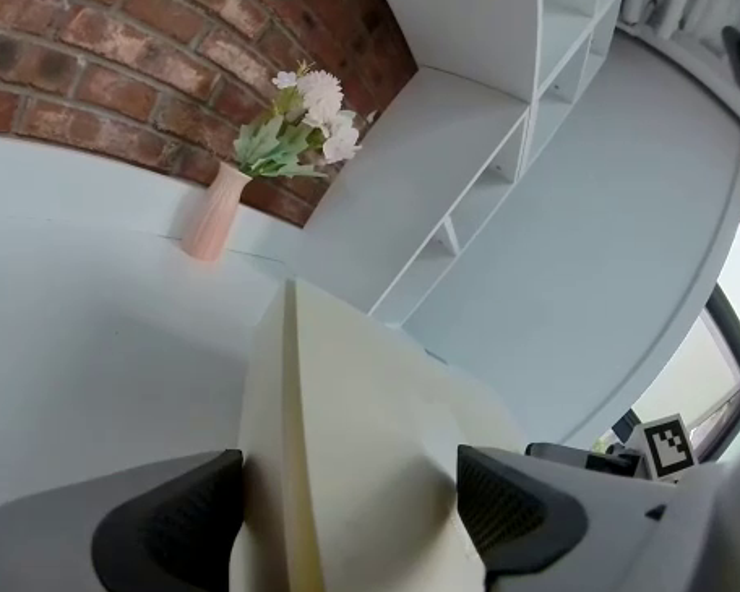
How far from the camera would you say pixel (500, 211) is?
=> 0.858 m
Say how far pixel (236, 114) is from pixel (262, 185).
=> 0.149 m
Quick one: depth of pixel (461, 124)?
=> 0.375 m
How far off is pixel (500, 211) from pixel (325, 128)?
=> 0.803 m
